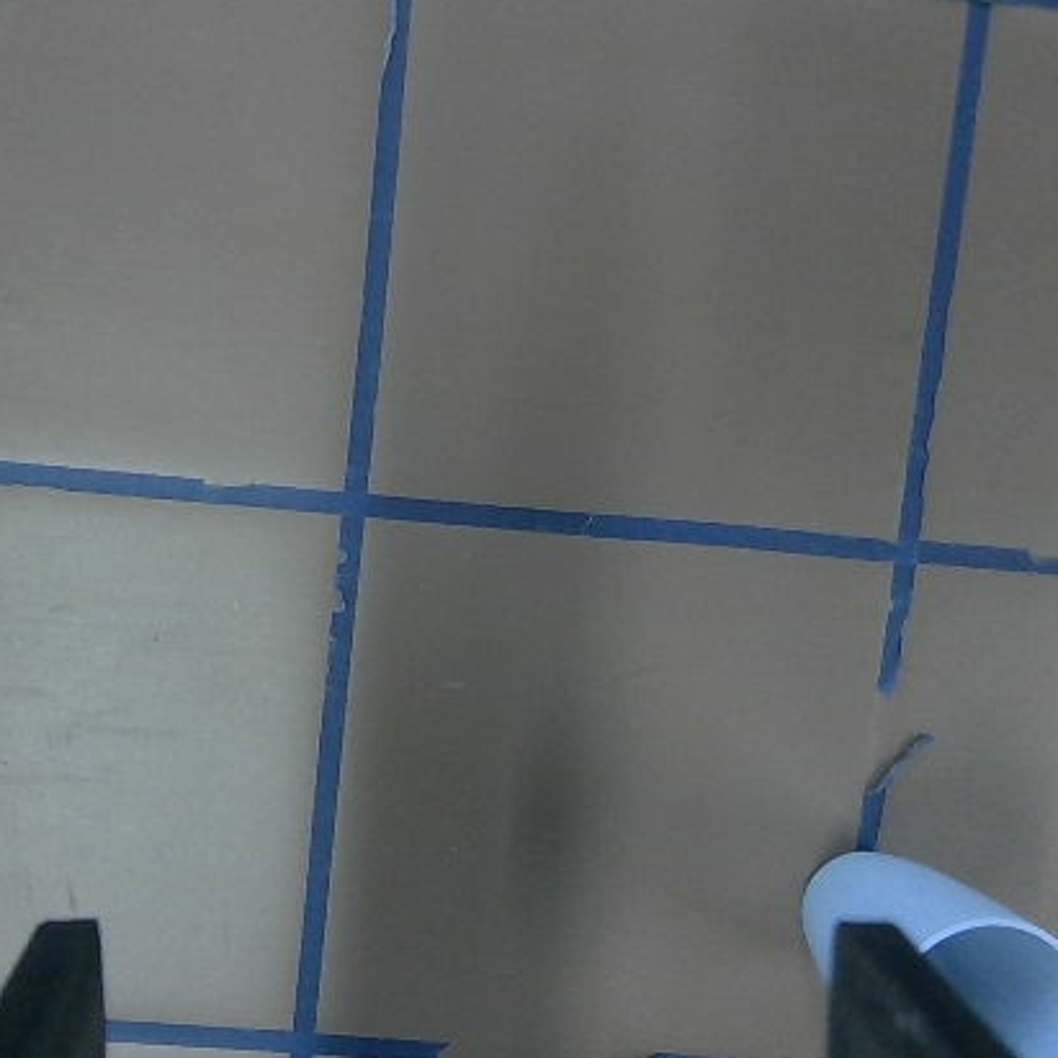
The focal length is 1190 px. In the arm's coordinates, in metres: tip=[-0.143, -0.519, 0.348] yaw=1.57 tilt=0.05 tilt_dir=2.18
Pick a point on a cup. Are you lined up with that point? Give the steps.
Cup: pixel (1012, 969)
Going straight down, the gripper lands at: (362, 593)
Offset right in the picture ≈ 0.251 m
Offset up in the picture ≈ -0.144 m
Picture right, in the arm's axes = (cos(yaw), sin(yaw)) = (cos(1.57), sin(1.57)) = (0.001, 1.000)
Picture up, in the arm's axes = (-sin(yaw), cos(yaw)) = (-1.000, 0.001)
Move = offset right * picture right + offset up * picture up = 0.251 * (0.001, 1.000) + (-0.144) * (-1.000, 0.001) = (0.144, 0.251) m
Target = tip + move = (-0.143, -0.519) + (0.144, 0.251) = (0.001, -0.268) m
Distance to move = sqrt(0.144^2 + 0.251^2) = 0.289 m
Lined up (within 0.02 m)? 0.289 >= 0.02, so no
